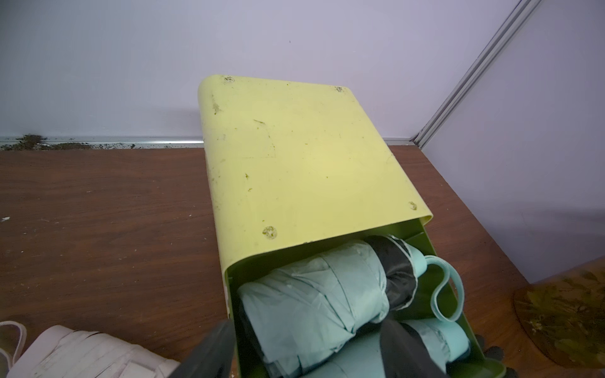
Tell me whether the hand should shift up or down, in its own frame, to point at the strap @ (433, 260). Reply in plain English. To aim directly at the strap @ (433, 260), the end effector must shift, in its own frame, down.
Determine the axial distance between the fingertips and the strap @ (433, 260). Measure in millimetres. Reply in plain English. The forward offset of the strap @ (433, 260) from the gripper's fingertips along the gripper's pointing direction is 96 mm.
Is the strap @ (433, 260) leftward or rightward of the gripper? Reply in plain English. Aligning the TCP with the strap @ (433, 260) requires a shift to the right.
